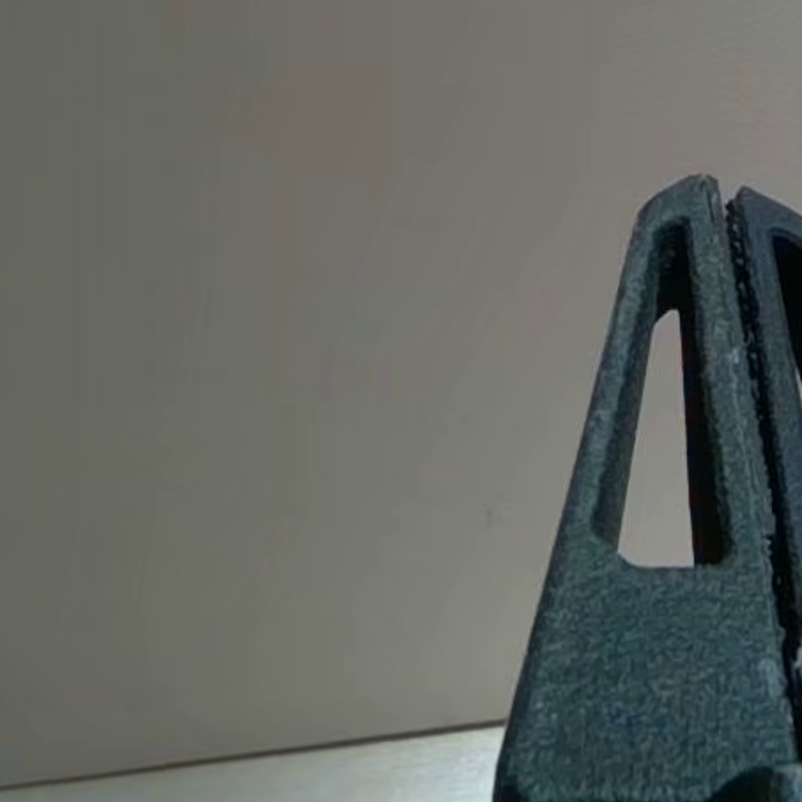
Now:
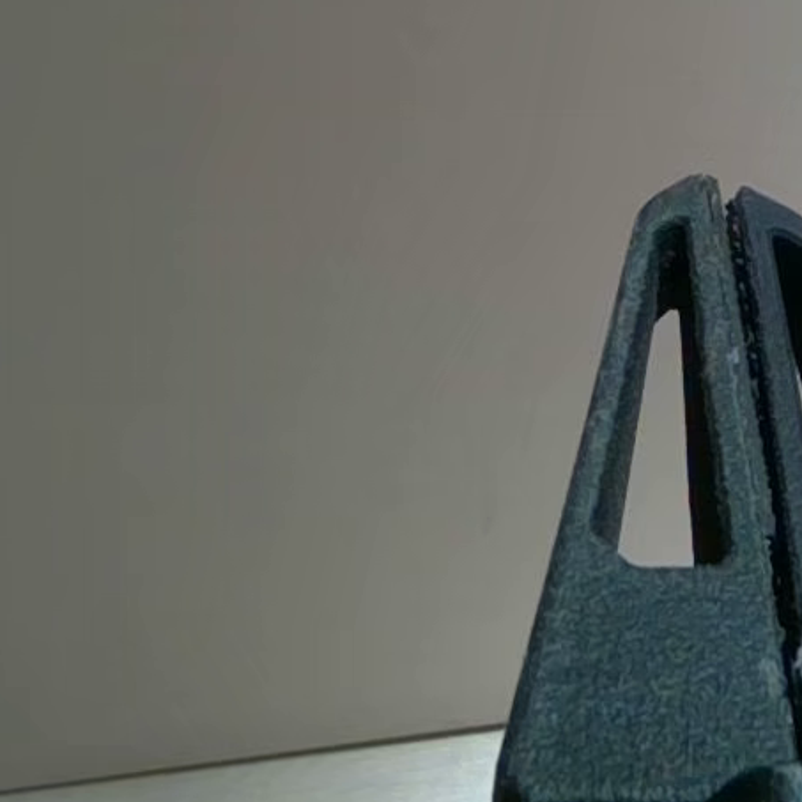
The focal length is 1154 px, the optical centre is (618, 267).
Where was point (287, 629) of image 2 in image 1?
[287, 625]
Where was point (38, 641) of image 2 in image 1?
[37, 637]
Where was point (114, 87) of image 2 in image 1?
[113, 82]
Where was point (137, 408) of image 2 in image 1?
[136, 404]
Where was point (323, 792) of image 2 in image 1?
[322, 788]
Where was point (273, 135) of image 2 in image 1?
[273, 130]
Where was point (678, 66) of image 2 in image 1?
[680, 61]
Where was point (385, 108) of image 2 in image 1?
[385, 104]
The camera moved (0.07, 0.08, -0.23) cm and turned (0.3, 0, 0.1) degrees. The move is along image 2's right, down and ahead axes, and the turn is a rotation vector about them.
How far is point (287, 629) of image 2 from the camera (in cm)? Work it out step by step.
Same point in image 1: (287, 625)
Lens distortion: small
With the camera's turn undone = (287, 625) rotated by (-0.3, 0, -0.1) degrees = (287, 632)
Shift in y = 632 - 629 = 3 px, too small to triangulate
Depth ~ 72.1 cm
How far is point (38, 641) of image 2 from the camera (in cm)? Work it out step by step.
Same point in image 1: (37, 637)
Lens distortion: small
With the camera's turn undone = (37, 637) rotated by (-0.3, 0, -0.1) degrees = (37, 645)
Shift in y = 645 - 641 = 4 px, too small to triangulate
Depth ~ 69.4 cm
